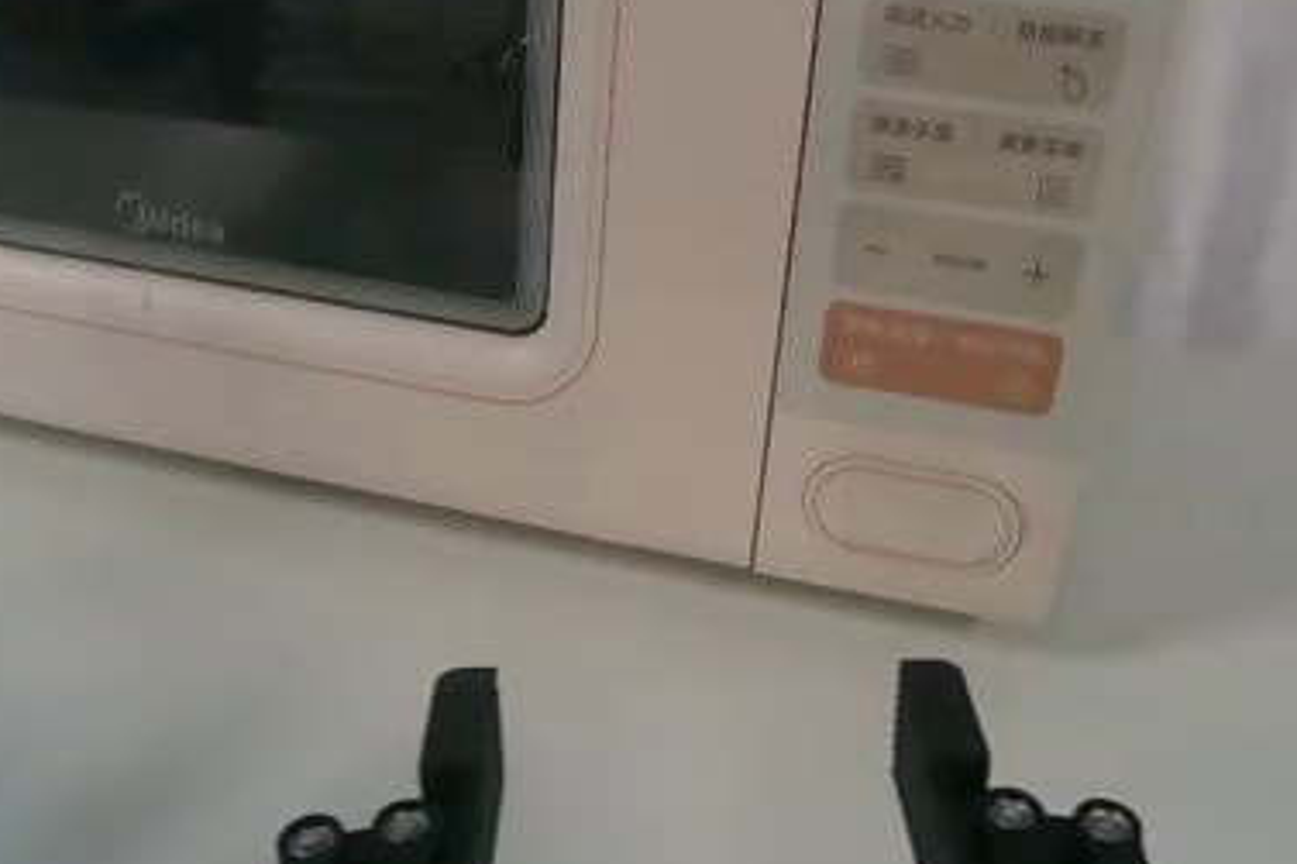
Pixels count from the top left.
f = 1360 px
lens-to-button at column 923, row 514 distance - 35.7 cm
length estimate for the button at column 923, row 514 - 5.6 cm
